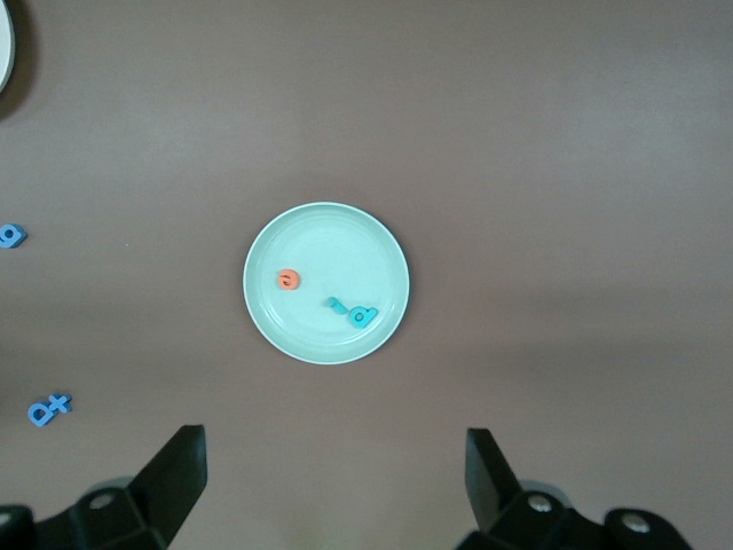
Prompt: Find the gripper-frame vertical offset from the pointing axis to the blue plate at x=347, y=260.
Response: 1.4 inches up

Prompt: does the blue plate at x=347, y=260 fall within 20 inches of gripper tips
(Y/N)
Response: Y

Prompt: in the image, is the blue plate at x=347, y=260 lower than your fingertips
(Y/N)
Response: N

